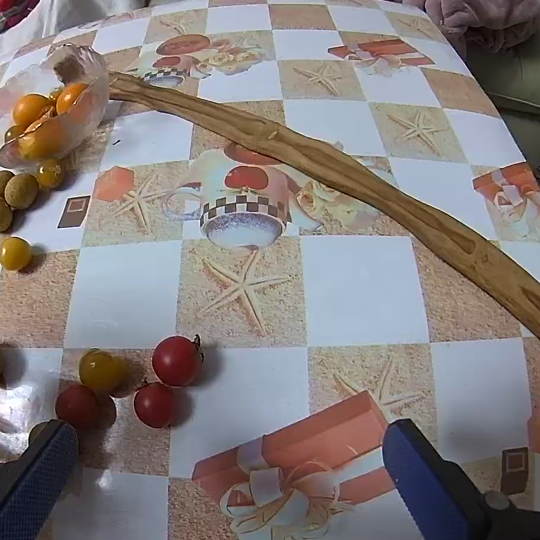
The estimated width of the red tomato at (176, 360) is 2.3 cm.
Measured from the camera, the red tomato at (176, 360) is 16.1 cm away.
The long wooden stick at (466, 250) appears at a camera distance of 17.1 cm.
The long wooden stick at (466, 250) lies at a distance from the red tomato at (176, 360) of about 16.7 cm.
